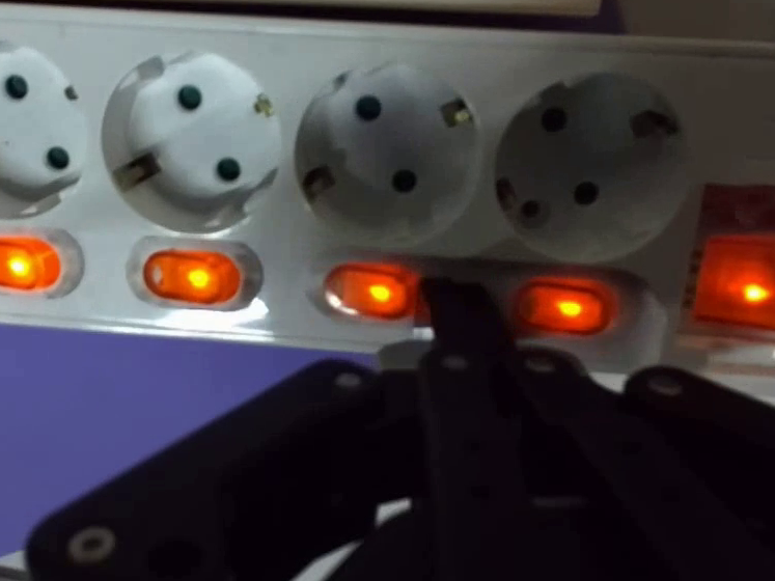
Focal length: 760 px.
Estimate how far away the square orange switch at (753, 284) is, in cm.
17.2
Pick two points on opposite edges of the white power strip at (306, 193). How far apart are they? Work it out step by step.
Real size ≈ 7.2 cm
Opposite edges: (298, 345), (317, 22)
Size in the image = √((317 - 298)² + (345 - 22)²) = 324 px
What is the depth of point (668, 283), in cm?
16.5
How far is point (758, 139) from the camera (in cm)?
15.4
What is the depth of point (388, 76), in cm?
16.7
